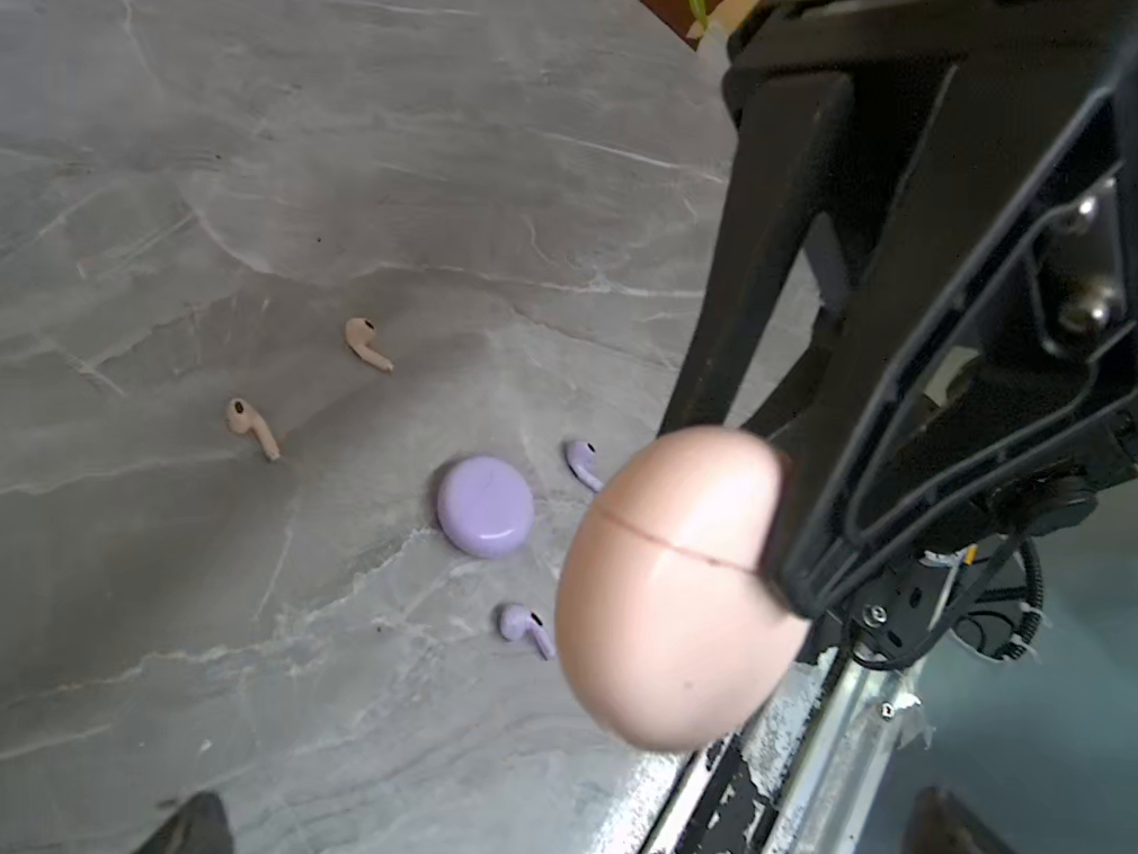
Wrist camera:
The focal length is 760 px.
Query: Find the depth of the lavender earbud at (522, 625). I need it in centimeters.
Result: 36.7 cm
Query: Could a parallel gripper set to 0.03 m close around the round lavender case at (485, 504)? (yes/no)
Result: no
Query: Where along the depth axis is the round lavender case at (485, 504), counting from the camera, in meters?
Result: 0.375 m
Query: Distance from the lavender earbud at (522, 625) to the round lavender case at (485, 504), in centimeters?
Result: 5.8 cm
